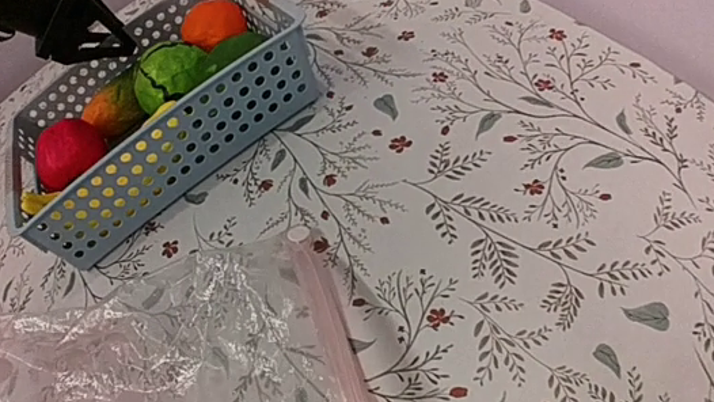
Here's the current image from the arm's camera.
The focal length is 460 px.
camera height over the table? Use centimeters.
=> 26.5
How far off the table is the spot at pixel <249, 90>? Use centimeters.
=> 5.4
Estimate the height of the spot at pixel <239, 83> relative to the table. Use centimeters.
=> 6.6
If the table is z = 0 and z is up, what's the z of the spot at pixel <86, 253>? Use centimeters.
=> 2.0
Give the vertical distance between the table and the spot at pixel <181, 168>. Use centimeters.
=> 2.8
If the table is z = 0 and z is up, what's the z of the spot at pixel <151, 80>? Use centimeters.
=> 7.0
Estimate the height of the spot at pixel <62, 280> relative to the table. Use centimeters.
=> 0.0
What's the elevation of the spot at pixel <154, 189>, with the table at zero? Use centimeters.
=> 2.9
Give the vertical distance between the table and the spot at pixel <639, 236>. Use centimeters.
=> 0.0
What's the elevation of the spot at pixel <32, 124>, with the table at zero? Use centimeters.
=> 6.2
